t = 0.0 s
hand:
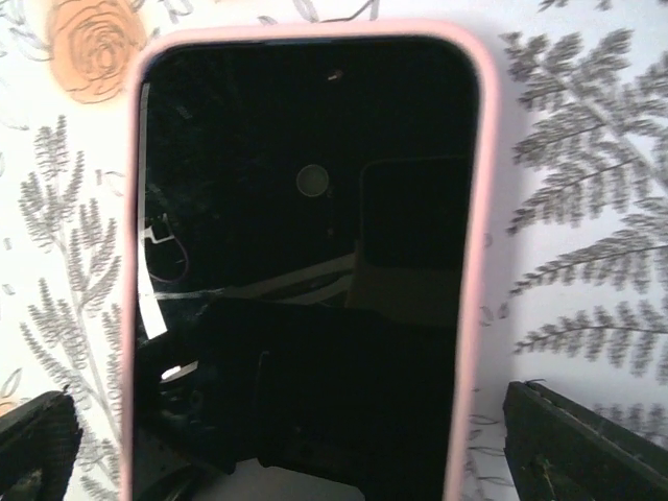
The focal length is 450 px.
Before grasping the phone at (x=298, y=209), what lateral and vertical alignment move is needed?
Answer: Translate 0.0 in to the right and 1.5 in up.
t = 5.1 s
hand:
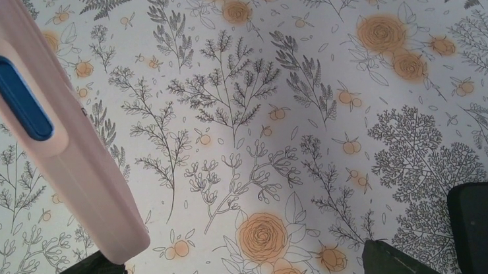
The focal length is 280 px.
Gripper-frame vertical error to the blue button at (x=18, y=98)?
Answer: Estimate: 2.3 in up.
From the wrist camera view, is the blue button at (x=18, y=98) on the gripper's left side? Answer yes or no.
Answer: Yes.
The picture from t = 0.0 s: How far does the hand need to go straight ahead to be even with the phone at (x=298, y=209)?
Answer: 0.8 in forward.
